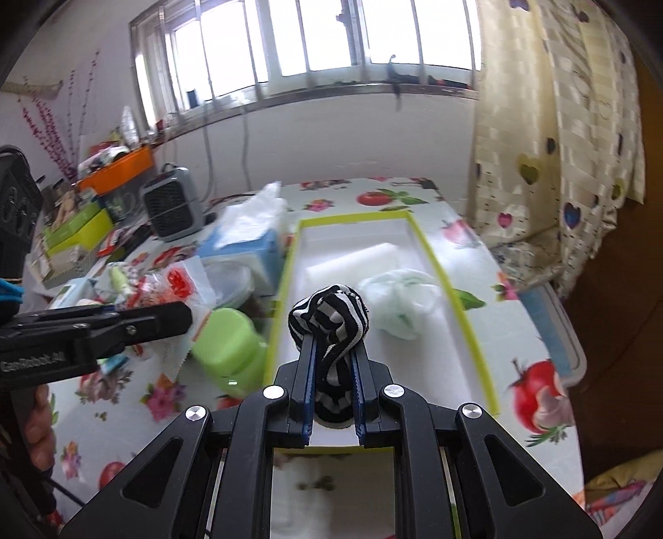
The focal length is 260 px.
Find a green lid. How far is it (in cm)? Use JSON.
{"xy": [226, 344], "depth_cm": 15.9}
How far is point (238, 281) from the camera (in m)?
0.212
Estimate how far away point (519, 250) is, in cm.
51.3
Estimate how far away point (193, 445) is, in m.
0.051
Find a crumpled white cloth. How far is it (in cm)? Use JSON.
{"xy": [400, 299], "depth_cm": 18.5}
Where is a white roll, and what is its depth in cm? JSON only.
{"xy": [352, 261], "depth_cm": 26.4}
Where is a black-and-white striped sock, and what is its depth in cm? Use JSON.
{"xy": [329, 319], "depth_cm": 11.4}
